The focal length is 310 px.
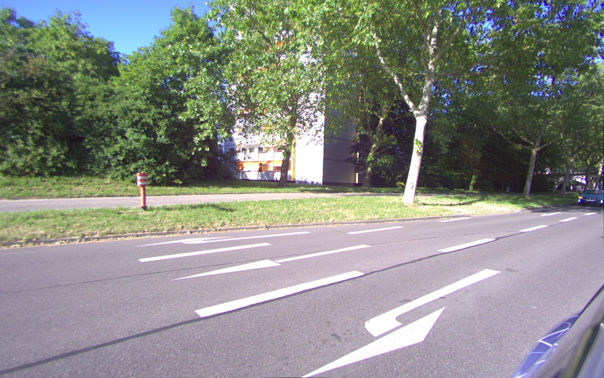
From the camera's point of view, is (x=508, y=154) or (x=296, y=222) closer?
(x=296, y=222)

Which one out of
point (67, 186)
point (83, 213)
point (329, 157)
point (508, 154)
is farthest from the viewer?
point (508, 154)

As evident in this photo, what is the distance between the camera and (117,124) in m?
17.0

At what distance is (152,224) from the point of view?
29.2ft

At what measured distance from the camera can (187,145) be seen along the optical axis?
18.3 metres

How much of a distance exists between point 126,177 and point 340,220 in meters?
11.7

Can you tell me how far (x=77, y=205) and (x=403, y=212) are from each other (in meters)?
12.9

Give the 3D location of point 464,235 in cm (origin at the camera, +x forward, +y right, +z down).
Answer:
(944, 503, 146)

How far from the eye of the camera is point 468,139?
3735 centimetres

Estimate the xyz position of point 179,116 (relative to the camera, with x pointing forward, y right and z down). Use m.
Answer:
(15.81, -5.98, -3.34)

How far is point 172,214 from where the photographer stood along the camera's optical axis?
9.97 metres

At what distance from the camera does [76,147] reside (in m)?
16.5

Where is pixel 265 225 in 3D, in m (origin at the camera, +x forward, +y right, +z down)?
(10.23, -1.05, 1.26)

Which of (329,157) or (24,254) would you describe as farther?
(329,157)

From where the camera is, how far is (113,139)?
663 inches

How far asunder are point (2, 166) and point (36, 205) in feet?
17.6

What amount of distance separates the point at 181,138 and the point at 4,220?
10777 mm

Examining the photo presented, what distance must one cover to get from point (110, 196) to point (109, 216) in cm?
578

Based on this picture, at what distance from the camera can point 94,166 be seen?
16194 millimetres

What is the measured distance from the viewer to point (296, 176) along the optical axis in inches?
1678

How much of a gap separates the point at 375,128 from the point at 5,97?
1168 inches

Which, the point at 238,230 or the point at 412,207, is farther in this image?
the point at 412,207

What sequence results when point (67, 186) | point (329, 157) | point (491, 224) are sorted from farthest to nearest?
point (329, 157)
point (67, 186)
point (491, 224)
